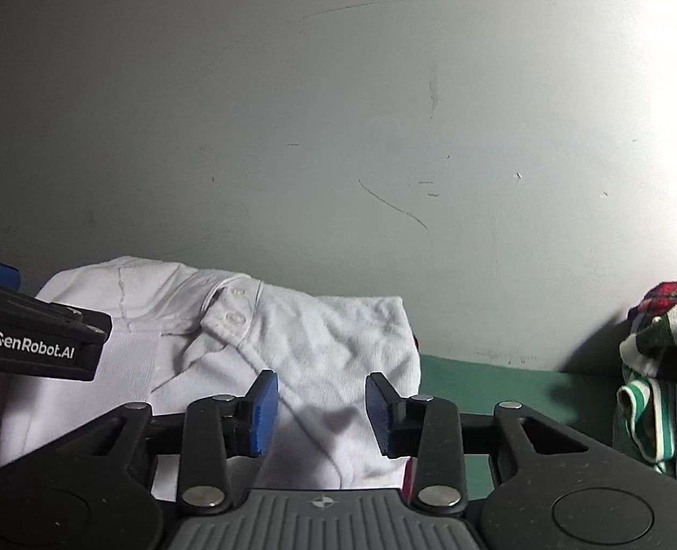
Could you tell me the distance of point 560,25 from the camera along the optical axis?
22.8 centimetres

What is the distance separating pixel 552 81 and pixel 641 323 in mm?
212

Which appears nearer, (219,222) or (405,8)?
(405,8)

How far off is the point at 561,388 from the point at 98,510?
39.1 centimetres

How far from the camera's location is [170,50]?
0.261m

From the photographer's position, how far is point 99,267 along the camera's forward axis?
0.234 m

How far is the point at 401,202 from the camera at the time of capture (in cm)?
30.4

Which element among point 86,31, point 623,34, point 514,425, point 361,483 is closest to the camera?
point 514,425

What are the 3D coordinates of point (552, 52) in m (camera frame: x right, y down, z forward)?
(0.163, -0.168, 0.240)

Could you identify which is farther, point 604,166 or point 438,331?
point 438,331

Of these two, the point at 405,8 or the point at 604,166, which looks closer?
the point at 405,8

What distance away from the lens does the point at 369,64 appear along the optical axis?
260 mm

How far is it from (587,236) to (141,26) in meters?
0.411

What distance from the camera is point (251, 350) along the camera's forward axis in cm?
20.2

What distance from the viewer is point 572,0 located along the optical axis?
216 millimetres

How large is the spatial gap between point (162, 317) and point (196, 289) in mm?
30

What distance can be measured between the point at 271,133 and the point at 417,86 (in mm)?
114

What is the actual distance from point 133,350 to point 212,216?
0.154 metres

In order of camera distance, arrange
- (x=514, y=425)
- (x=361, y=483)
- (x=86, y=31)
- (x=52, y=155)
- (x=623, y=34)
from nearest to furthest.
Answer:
1. (x=514, y=425)
2. (x=361, y=483)
3. (x=623, y=34)
4. (x=86, y=31)
5. (x=52, y=155)

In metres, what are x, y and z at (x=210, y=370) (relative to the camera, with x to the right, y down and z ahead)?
(-0.063, 0.047, 0.188)

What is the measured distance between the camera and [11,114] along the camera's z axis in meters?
0.284

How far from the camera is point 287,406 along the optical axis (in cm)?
17.3

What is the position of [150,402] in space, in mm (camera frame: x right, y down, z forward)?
(-88, 60, 169)
